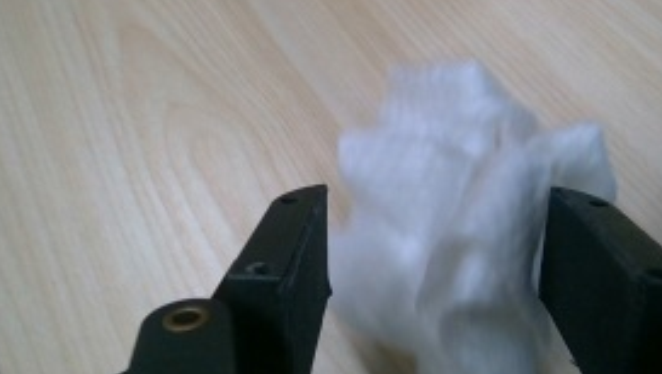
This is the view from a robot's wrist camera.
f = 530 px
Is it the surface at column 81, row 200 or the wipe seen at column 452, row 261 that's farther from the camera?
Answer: the surface at column 81, row 200
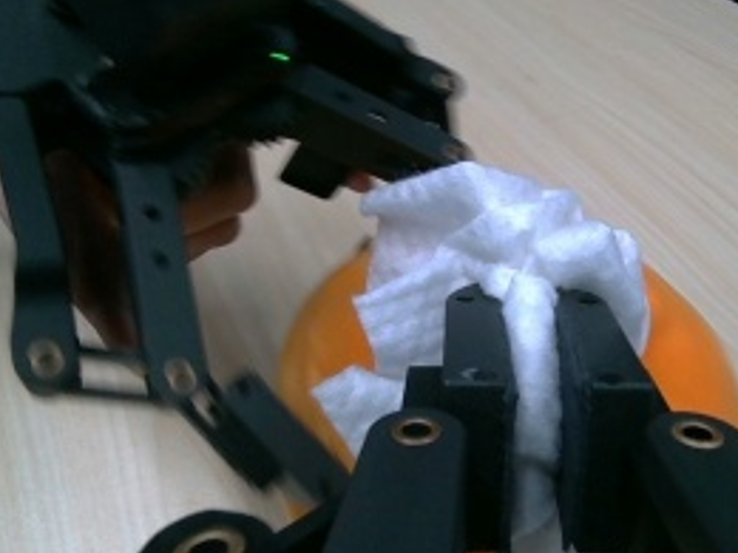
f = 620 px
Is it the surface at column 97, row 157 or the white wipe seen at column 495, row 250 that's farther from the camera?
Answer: the surface at column 97, row 157
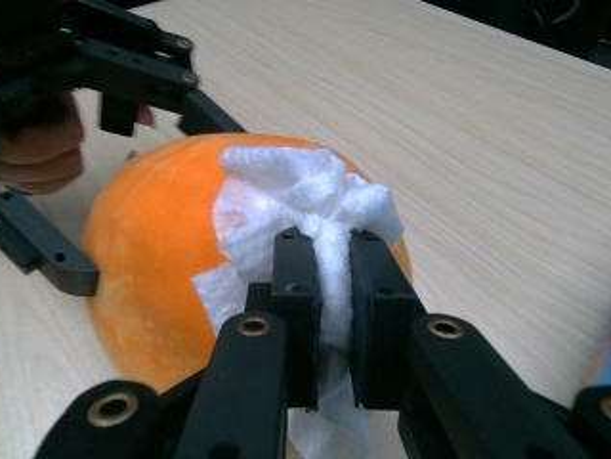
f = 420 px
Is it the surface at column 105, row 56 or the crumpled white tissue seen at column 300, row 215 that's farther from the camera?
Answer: the surface at column 105, row 56
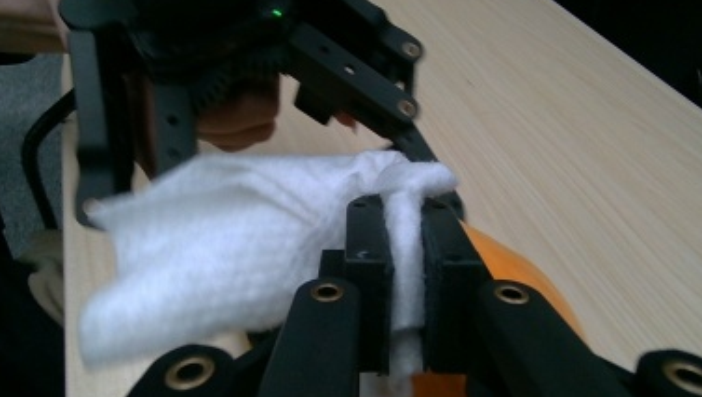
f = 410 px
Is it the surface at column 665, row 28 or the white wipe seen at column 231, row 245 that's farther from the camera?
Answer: the surface at column 665, row 28
